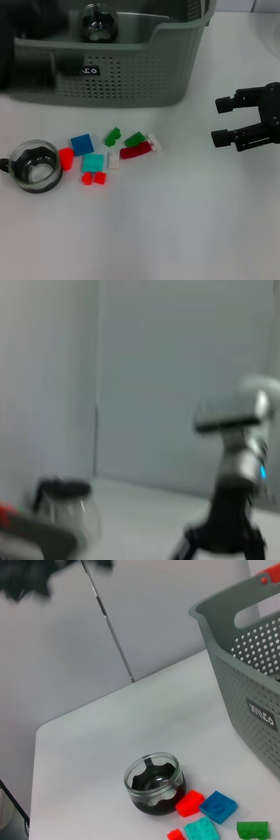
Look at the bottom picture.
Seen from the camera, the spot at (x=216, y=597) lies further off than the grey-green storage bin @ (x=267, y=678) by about 16.1 cm.
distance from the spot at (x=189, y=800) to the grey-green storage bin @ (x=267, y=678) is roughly 18.7 cm
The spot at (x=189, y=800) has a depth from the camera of 43.5 cm.
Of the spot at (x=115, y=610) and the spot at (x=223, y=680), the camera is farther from the spot at (x=115, y=610).
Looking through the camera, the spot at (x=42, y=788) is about 59.1 cm away.
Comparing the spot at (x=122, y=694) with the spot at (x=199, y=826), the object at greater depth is the spot at (x=122, y=694).
